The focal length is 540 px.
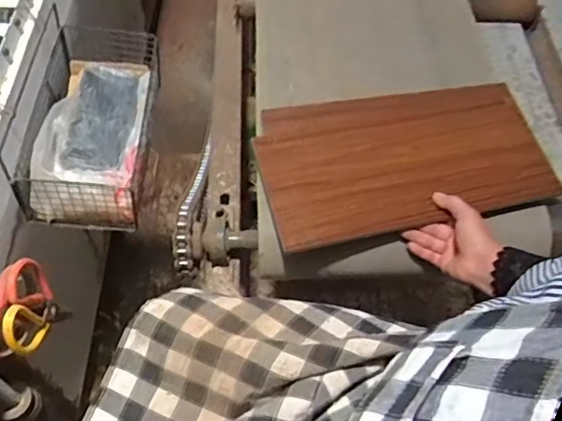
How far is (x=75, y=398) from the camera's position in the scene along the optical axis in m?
1.150

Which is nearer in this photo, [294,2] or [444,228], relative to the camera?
[444,228]

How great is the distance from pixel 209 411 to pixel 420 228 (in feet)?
1.189

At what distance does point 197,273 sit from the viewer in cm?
78.4

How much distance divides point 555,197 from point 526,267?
0.636ft

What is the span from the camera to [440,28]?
110.5cm

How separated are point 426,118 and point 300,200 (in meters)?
0.244

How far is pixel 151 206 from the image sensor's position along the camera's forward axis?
5.274ft

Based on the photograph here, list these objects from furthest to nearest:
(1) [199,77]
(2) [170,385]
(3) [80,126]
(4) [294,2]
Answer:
1. (1) [199,77]
2. (4) [294,2]
3. (3) [80,126]
4. (2) [170,385]

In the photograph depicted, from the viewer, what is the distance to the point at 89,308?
1.242 meters

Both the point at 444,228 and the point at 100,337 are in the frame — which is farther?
the point at 100,337

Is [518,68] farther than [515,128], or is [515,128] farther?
[518,68]

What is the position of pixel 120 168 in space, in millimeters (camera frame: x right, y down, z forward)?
(-202, -53, 667)

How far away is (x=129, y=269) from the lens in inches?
58.74

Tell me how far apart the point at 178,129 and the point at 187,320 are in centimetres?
141.1

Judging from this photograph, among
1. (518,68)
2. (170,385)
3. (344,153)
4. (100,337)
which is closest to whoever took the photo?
(170,385)

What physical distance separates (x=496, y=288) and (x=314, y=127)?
1.124ft

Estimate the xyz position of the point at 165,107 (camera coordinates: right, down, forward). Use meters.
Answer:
(-0.403, -0.360, 1.865)

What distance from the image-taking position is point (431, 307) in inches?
56.18

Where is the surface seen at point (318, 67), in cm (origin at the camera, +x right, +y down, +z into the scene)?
(6.6, -25.4, 96.2)

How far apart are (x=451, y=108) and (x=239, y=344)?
50.3cm

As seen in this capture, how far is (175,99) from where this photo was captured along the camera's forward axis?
6.141 feet

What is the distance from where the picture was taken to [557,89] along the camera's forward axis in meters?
0.991
